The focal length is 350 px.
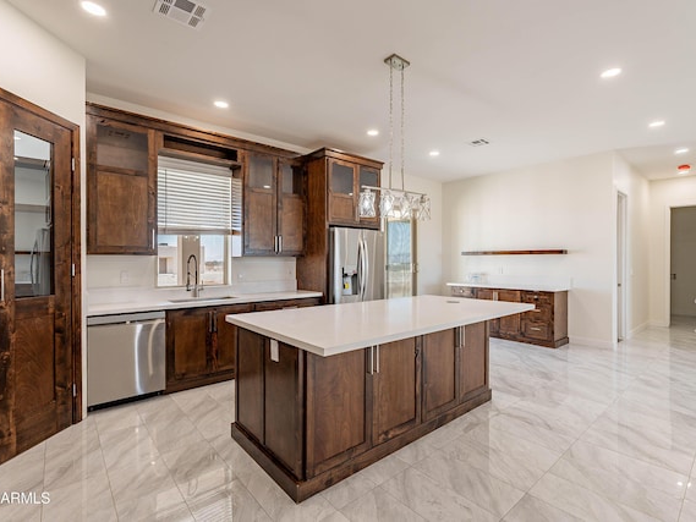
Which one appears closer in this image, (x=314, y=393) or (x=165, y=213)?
(x=314, y=393)

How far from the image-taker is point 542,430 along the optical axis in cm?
264

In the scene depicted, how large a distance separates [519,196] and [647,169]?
7.26 ft

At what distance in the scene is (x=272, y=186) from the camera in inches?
174

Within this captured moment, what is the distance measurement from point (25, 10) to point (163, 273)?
2.36 meters

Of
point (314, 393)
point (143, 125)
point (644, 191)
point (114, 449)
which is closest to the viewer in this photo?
point (314, 393)

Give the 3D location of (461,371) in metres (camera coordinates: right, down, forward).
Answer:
(0.95, 0.92, 2.93)

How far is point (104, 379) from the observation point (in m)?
3.04

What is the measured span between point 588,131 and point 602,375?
286 cm

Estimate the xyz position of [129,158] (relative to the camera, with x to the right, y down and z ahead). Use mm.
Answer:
(-2130, -1002, 3481)

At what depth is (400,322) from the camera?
2317 millimetres

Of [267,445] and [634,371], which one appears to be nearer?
[267,445]

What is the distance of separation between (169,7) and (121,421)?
302 cm

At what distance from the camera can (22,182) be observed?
2413 mm

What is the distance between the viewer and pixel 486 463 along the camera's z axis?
222 centimetres

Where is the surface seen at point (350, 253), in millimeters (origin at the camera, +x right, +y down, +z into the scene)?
(36, -98, 4660)

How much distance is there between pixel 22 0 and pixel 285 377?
112 inches

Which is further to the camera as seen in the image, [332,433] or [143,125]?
[143,125]

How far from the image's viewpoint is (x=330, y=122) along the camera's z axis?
4.12 meters

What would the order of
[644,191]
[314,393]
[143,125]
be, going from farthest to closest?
[644,191], [143,125], [314,393]

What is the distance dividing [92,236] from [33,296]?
2.83 ft

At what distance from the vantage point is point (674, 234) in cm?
790

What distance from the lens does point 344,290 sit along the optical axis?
15.2ft
